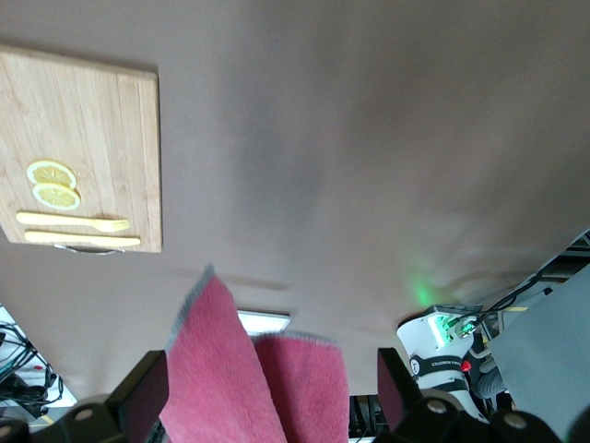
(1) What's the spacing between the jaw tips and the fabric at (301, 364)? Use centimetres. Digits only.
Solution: 5.9
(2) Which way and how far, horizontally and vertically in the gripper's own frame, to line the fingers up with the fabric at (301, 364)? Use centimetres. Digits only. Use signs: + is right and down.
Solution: 1.4, 3.1
